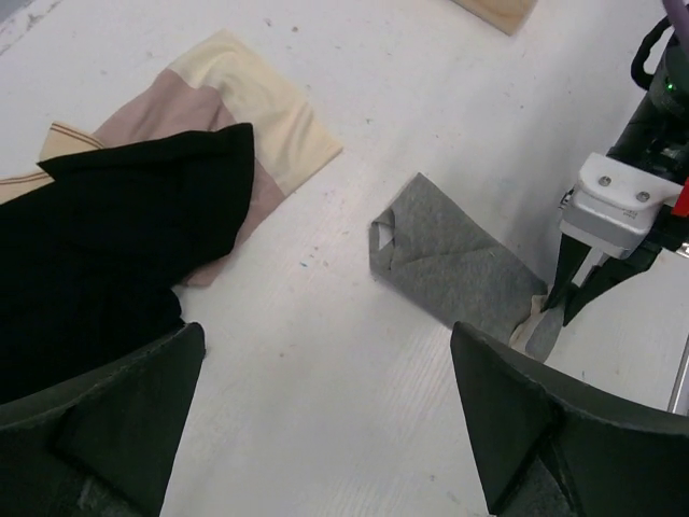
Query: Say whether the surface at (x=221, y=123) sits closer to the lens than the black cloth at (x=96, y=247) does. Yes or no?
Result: No
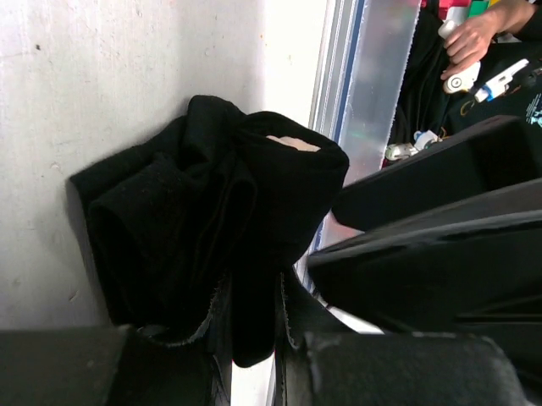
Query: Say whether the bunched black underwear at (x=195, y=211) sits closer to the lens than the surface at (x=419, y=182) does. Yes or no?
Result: Yes
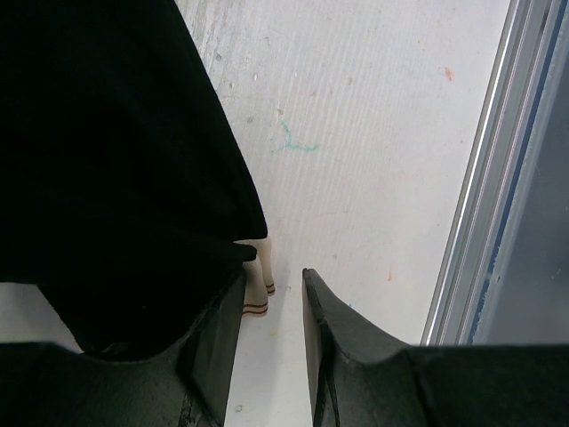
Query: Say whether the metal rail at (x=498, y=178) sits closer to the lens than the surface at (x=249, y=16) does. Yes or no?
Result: No
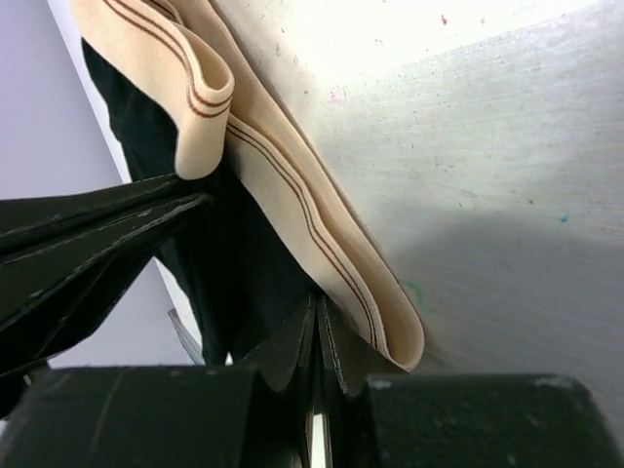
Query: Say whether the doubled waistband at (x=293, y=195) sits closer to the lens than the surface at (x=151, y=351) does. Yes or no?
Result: Yes
